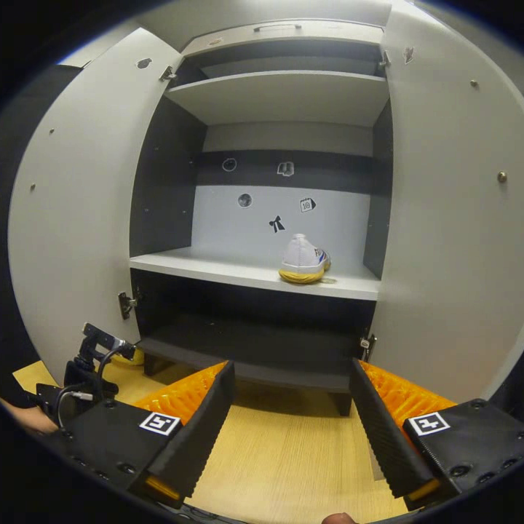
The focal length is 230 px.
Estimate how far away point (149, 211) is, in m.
0.41
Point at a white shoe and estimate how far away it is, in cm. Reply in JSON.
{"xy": [304, 263], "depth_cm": 33.2}
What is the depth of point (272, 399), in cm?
42.7
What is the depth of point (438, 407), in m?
0.07
